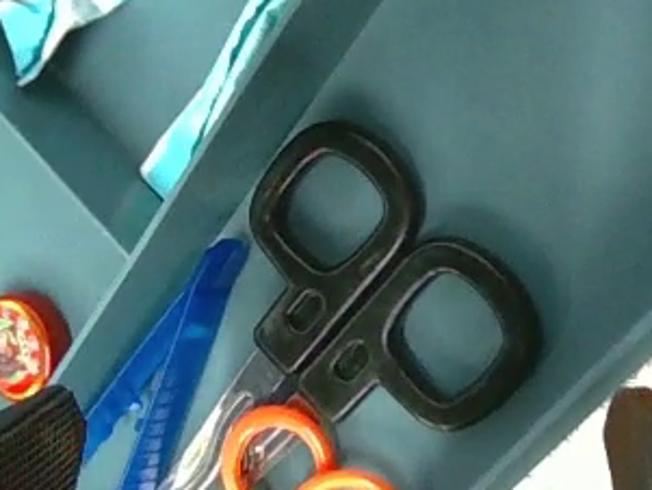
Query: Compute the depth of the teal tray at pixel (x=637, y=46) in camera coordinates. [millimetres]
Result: 152 millimetres or so.
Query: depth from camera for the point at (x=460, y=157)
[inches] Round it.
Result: It's about 7 inches away.
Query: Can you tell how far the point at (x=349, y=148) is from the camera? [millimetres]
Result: Its depth is about 172 millimetres.
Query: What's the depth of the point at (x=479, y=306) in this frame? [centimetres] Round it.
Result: It's about 17 centimetres away.
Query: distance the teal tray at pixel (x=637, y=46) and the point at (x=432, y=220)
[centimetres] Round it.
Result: Around 5 centimetres, point to point.
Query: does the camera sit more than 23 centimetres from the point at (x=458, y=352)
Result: No
